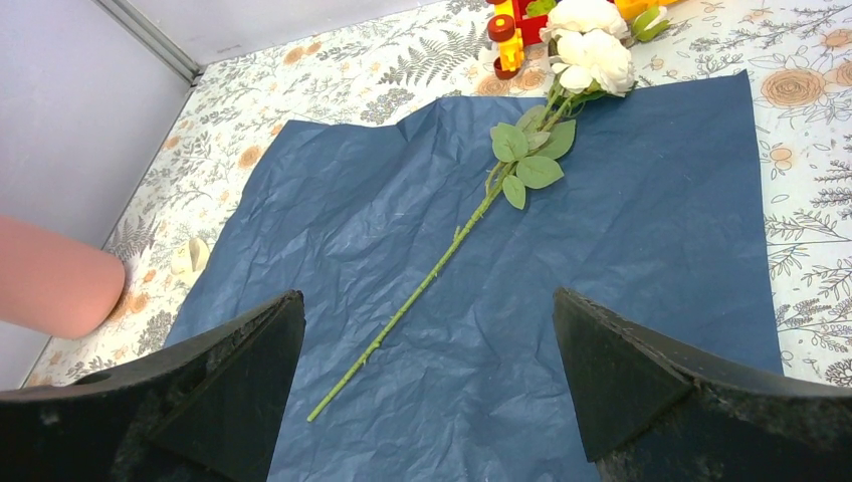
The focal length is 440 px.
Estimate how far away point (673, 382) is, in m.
0.076
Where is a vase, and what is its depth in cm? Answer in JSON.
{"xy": [51, 286], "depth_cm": 52.0}
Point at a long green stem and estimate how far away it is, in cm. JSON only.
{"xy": [422, 286], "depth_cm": 38.3}
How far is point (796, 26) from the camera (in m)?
0.361
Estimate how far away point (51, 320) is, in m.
0.534
